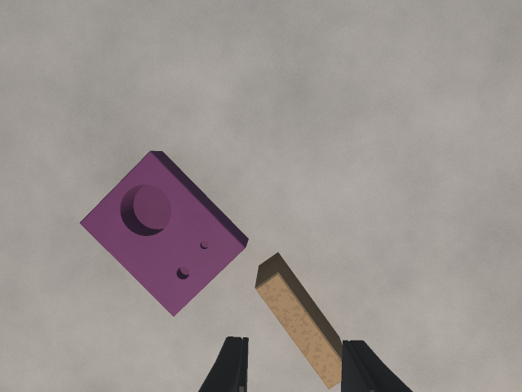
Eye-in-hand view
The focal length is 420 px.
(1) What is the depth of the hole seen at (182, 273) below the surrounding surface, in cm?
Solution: 0.9
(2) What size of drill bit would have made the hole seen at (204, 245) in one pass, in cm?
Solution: 0.4
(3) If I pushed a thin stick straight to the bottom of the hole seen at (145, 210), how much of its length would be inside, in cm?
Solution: 2.0
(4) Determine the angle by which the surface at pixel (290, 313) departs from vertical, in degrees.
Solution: 90
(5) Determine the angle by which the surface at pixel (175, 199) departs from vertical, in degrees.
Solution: 90
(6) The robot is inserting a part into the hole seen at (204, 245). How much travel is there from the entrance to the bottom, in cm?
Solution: 0.4
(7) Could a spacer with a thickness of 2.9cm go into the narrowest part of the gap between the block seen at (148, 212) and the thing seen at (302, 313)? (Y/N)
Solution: N
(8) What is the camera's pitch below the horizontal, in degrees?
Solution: 84
